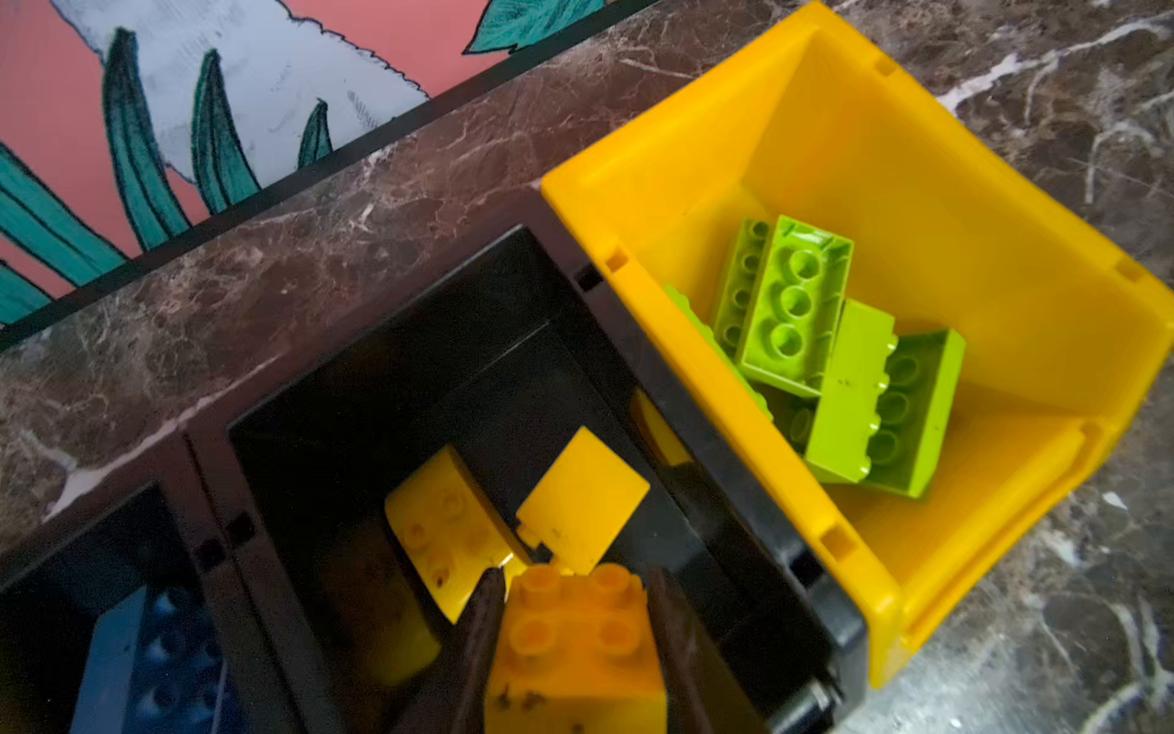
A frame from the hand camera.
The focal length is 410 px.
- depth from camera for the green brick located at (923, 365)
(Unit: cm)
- 15.8 centimetres
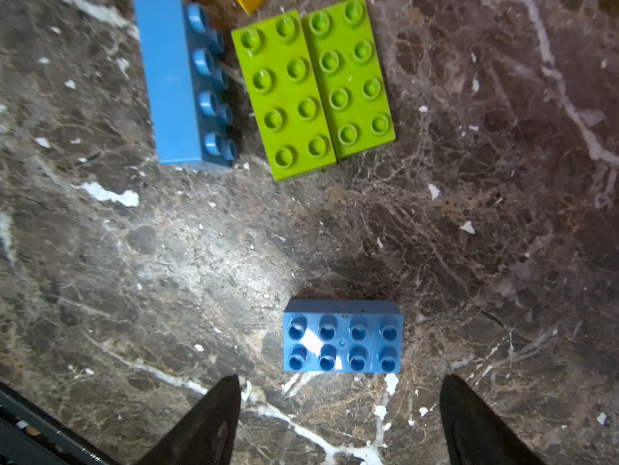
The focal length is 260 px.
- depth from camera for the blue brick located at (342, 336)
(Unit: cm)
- 13.8 centimetres
